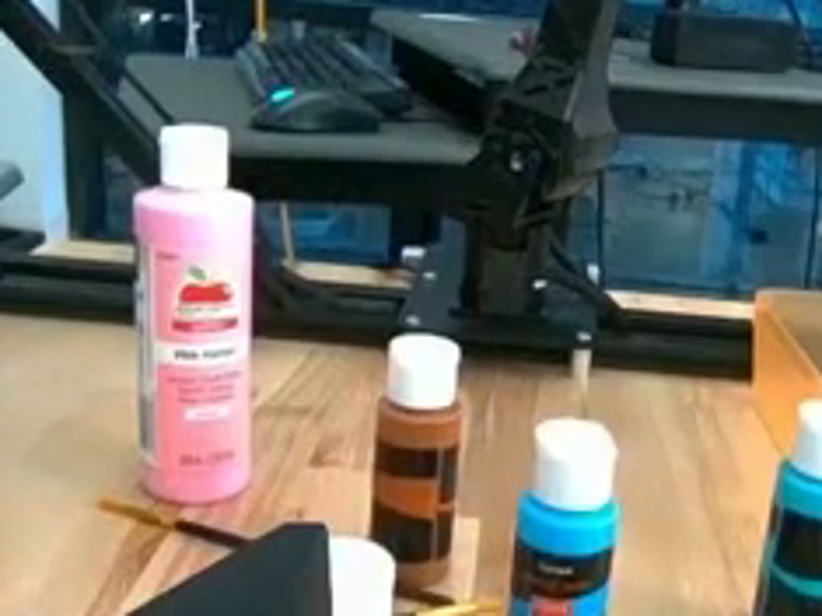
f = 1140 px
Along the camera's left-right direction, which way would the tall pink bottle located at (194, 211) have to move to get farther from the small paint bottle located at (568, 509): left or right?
left
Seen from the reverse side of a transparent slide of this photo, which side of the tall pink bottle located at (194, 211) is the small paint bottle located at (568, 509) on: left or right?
left
